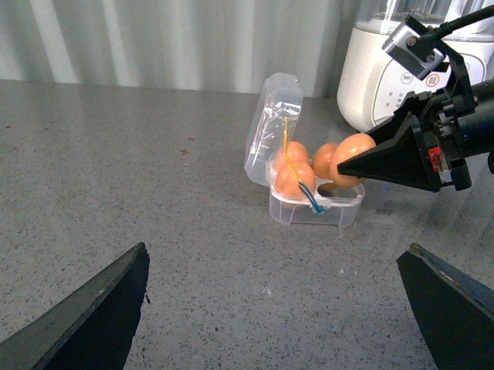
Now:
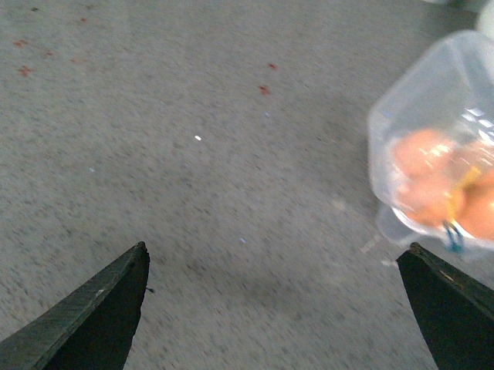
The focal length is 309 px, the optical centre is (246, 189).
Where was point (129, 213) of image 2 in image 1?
[71, 230]
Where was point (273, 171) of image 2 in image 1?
[189, 194]
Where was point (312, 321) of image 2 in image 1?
[217, 275]
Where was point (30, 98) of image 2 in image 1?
out of view
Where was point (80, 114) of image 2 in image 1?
[37, 179]
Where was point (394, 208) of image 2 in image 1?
[272, 193]
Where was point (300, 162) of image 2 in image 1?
[210, 187]
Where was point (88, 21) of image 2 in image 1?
[49, 129]
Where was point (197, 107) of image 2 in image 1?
[132, 166]
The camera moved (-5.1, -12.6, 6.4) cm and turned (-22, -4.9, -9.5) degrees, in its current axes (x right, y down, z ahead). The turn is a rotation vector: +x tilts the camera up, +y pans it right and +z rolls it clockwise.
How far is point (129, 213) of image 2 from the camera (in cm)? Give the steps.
Match in image 1: (71, 230)
Lens distortion: small
Without the rotation = (71, 230) rotated by (22, 4.9, 9.5) degrees = (104, 83)
Shift in y = 83 - 213 = -130 px
Pixels from centre = 83 - 189 = -106 px
Depth = (focal length * move down - pixels from centre * move ahead) / shift = (309 * (-12.6) - (-106) * 6.4) / (-130) = (-3893.4 - (-678.4)) / (-130) = -3215 / (-130) = 24.7 cm
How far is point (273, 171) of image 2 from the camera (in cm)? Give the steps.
Match in image 1: (189, 194)
Lens distortion: small
Without the rotation = (189, 194) rotated by (22, 4.9, 9.5) degrees = (223, 63)
Shift in y = 63 - 171 = -108 px
Pixels from centre = 63 - 189 = -126 px
Depth = (focal length * move down - pixels from centre * move ahead) / shift = (309 * (-12.6) - (-126) * 6.4) / (-108) = (-3893.4 - (-806.4)) / (-108) = -3087 / (-108) = 28.6 cm
